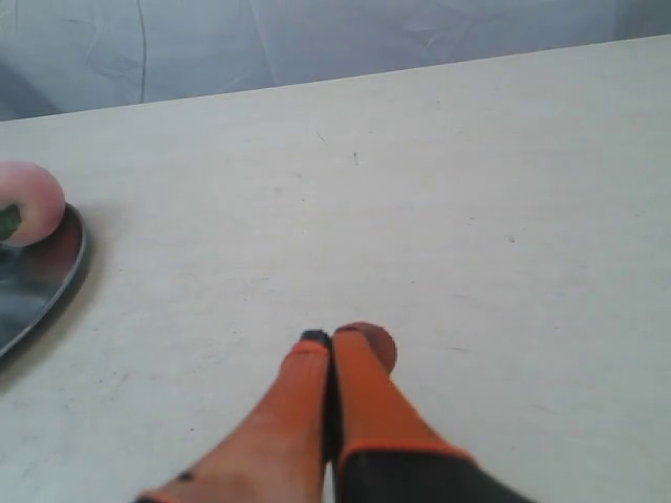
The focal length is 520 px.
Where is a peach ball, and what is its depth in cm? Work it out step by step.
Pixel: (26, 202)
Edges: (33, 163), (33, 243)
Size in pixels = 243 - 163 = 80 px
Actual size ≈ 7.1 cm
Distance = focal length · actual size / size in pixels = 520 · 7.1 / 80 = 46.1 cm
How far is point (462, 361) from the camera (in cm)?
30.8
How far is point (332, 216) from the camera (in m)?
0.437
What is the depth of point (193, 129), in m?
0.617
